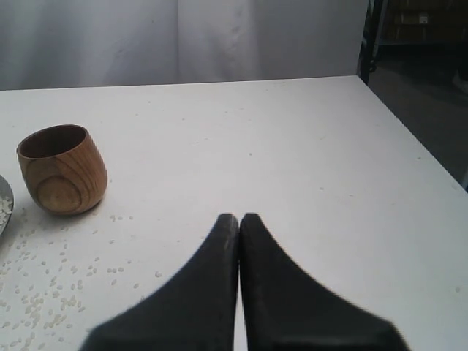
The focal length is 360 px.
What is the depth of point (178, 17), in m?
0.784
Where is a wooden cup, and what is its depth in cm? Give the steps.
Position in the image: (63, 170)
Opposite edges: (49, 127), (78, 214)
Apparent span = √((78 − 49)² + (214 − 127)²) = 92 px
Physical span ≈ 9.6 cm
Depth = focal length × physical span ÷ apparent span = 360 × 9.6 ÷ 92 = 37.6 cm
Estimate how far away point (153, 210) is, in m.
0.400
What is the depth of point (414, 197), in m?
0.425
